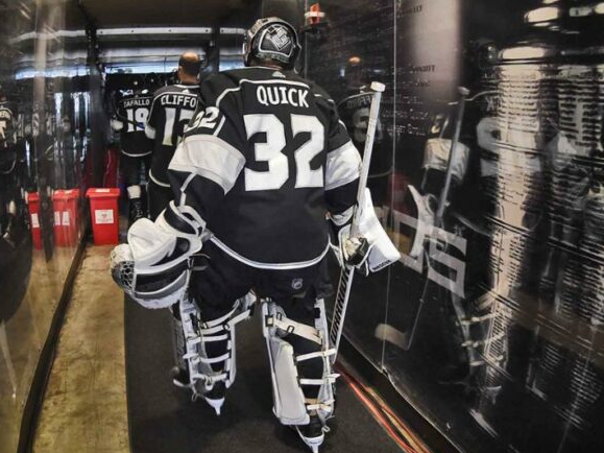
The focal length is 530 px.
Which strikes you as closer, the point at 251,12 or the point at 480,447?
the point at 480,447

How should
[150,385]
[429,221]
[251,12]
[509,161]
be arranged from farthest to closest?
1. [251,12]
2. [150,385]
3. [429,221]
4. [509,161]

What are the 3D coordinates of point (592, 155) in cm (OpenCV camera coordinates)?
(68, -17, 127)

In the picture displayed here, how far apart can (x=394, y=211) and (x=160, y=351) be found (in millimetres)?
1519

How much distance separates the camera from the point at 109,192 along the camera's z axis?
486cm

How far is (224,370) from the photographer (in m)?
2.27

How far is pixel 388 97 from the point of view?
90.4 inches

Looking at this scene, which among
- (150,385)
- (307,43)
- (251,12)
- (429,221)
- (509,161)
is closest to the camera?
(509,161)

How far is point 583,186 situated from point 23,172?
2081mm

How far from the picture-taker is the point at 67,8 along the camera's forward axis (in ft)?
13.0

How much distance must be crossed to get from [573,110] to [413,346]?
1217mm

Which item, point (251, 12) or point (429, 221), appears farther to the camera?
point (251, 12)

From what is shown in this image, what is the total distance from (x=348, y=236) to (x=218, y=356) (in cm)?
76

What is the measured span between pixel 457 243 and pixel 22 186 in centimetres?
175

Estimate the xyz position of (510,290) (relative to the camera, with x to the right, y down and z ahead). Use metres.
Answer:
(0.63, 0.19, 1.60)

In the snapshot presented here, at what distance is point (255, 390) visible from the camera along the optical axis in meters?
2.54

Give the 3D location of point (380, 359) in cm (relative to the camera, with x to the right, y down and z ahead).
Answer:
(38, 64, 255)

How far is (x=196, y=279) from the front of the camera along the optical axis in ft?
6.65

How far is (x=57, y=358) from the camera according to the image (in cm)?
281

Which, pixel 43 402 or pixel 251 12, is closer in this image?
pixel 43 402

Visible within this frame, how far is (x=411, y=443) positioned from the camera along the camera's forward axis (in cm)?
215

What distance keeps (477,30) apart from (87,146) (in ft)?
15.6

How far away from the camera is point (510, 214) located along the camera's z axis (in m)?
1.56
